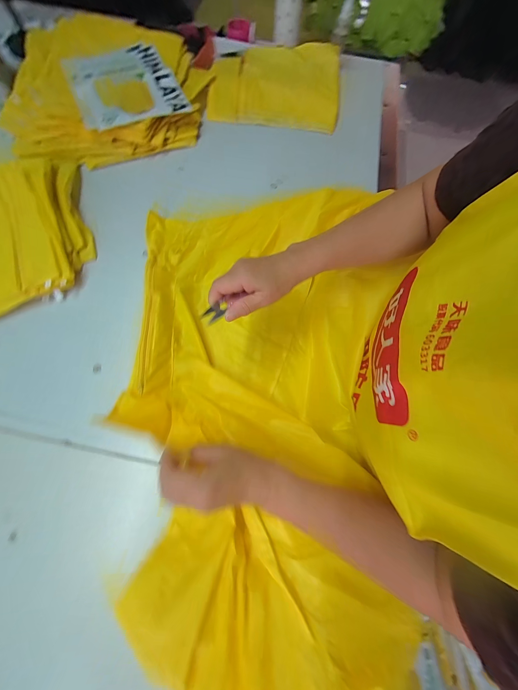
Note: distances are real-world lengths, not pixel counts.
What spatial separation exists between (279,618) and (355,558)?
0.130 meters

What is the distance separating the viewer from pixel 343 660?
25.5cm

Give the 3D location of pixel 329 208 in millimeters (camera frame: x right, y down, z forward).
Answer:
(132, -255, 445)

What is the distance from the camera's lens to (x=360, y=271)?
0.379m

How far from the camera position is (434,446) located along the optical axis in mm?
186

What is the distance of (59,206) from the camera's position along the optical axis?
460 mm

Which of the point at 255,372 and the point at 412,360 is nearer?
the point at 412,360

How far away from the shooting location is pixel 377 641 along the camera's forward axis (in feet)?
0.899

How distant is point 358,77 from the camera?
2.441 feet

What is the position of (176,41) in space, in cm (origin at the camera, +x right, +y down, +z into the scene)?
(-21.4, -78.7, 60.5)

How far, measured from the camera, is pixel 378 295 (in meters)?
0.375

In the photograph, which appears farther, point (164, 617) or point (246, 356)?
point (246, 356)

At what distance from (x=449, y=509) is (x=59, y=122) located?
2.976ft

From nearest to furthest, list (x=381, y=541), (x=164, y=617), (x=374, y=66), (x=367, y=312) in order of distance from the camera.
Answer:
(x=381, y=541)
(x=164, y=617)
(x=367, y=312)
(x=374, y=66)

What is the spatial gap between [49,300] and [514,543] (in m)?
0.637

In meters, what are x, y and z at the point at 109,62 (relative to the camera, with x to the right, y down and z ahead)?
(-0.367, -0.695, 0.571)

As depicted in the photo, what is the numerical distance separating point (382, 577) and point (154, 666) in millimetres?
255

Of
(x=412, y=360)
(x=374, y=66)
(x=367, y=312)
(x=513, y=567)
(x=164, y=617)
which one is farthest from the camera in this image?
(x=374, y=66)

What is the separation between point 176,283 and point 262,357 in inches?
8.02

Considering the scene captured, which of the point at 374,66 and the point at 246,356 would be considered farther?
the point at 374,66

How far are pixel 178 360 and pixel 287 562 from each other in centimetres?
30.5

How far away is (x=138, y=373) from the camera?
1.159 ft

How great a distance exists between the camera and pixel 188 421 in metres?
0.371
